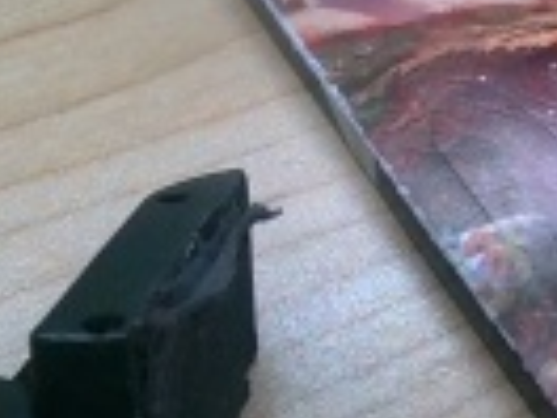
Operator: Depth of the surface at (162, 133) from the viewer? (Unit: meters)
Robot: ~0.126 m
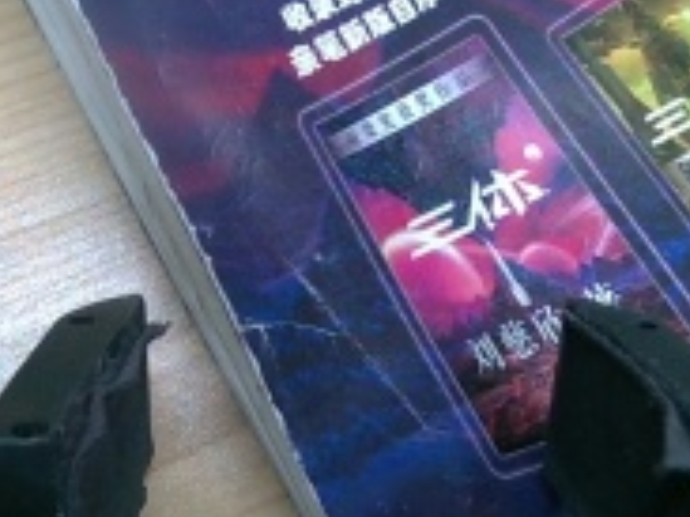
Operator: Depth of the surface at (280, 164) from the viewer? (Unit: meters)
Robot: ~0.102 m
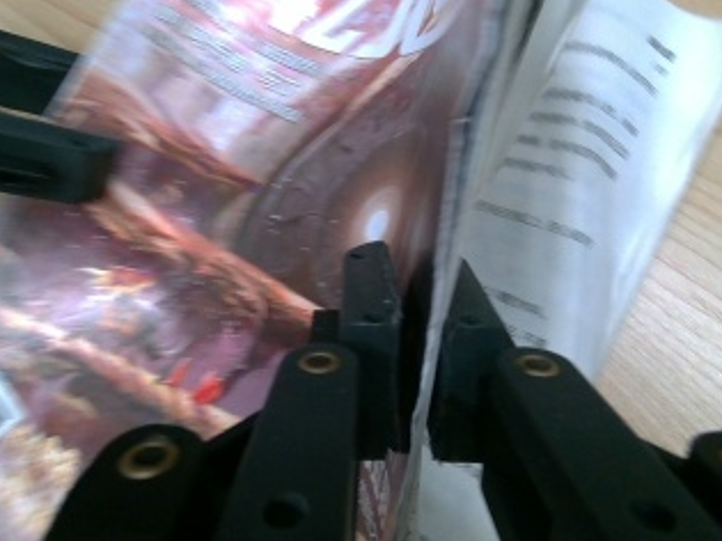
Operator: Depth of the surface at (257, 170) from the viewer? (Unit: meters)
Robot: ~0.164 m
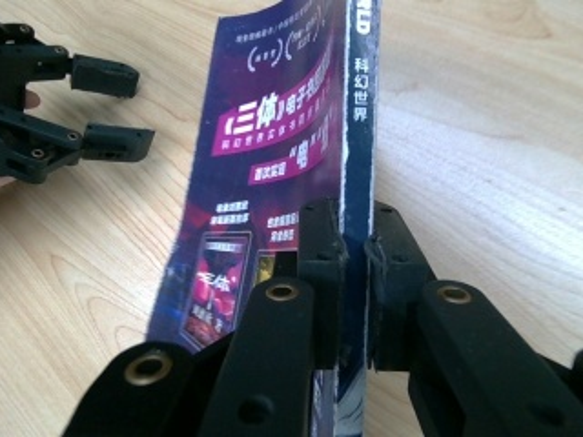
Operator: Depth of the surface at (270, 82) from the viewer? (Unit: meters)
Robot: ~0.227 m
